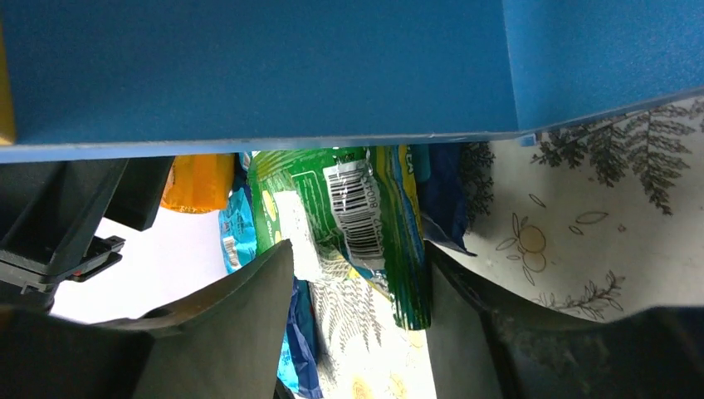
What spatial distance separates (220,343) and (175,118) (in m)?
0.044

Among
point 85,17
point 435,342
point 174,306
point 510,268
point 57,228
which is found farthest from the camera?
point 57,228

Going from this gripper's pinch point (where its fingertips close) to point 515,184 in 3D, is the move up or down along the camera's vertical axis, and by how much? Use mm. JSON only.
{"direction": "up", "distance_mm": 25}

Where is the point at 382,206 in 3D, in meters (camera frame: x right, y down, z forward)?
(0.009, 0.001, 0.122)

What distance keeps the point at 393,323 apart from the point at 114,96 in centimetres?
18.4

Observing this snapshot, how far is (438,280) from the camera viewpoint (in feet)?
0.345

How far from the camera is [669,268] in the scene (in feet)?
0.302

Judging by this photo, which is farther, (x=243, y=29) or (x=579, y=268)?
(x=579, y=268)

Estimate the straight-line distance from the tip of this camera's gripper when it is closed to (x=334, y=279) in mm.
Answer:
23

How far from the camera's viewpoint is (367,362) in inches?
9.60

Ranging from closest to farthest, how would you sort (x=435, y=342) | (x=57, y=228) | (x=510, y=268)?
(x=435, y=342) → (x=510, y=268) → (x=57, y=228)

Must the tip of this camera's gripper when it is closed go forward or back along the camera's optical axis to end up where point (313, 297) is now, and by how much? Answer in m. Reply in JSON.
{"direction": "forward", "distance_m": 0.169}

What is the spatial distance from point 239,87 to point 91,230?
154 mm

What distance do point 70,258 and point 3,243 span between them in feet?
0.081

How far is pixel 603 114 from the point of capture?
0.093 meters

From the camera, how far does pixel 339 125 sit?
0.274 feet

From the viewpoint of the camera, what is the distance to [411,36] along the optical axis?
94 millimetres

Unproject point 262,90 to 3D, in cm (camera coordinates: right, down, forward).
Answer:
(-1.9, -2.4, 7.5)

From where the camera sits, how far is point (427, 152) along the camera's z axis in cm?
13.2

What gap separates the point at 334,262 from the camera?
145 mm

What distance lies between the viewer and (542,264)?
0.404 feet

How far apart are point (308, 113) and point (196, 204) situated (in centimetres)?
25.1

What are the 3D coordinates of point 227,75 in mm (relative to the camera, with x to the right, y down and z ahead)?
(-26, -26, 72)

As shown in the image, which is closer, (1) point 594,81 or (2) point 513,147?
(1) point 594,81

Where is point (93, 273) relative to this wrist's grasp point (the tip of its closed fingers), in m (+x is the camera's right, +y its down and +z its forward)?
(-0.151, 0.022, 0.056)

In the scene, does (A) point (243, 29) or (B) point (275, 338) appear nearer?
(A) point (243, 29)

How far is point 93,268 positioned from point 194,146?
186mm
